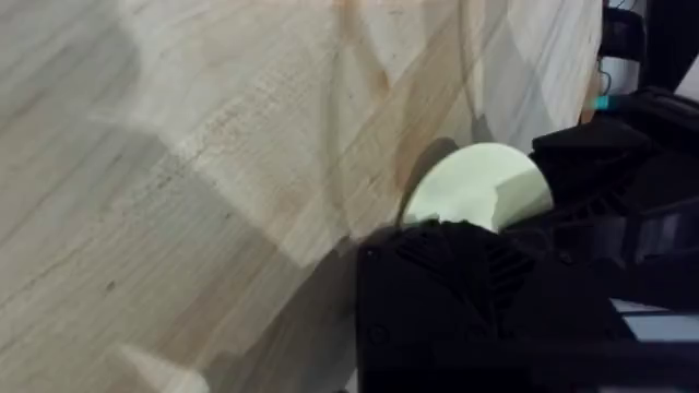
Camera-to-plate at pixel (474, 191) range? Measure in cm. Return JSON.
=> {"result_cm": 20.4}
What's the depth of the spot at pixel (419, 73) in this frame? Measure in cm. Return JSON.
=> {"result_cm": 20.1}
Depth reading at the spot at pixel (142, 288)? Measure in cm. Return JSON.
=> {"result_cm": 9.8}
please estimate depth for the spot at pixel (608, 250)
Measure in cm. Return JSON.
=> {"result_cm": 21.7}
Estimate depth: the spot at pixel (293, 137). Measure in cm. Return JSON.
=> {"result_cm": 13.4}
Guess how far the spot at pixel (605, 202) is from the lens. Measure in cm. Return JSON.
=> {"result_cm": 21.9}
What depth does the camera see the spot at pixel (433, 260) at? Measure in cm. Return JSON.
=> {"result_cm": 16.3}
Need depth of the spot at pixel (167, 370) from the camera. Measure in cm. Return JSON.
=> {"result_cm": 10.5}
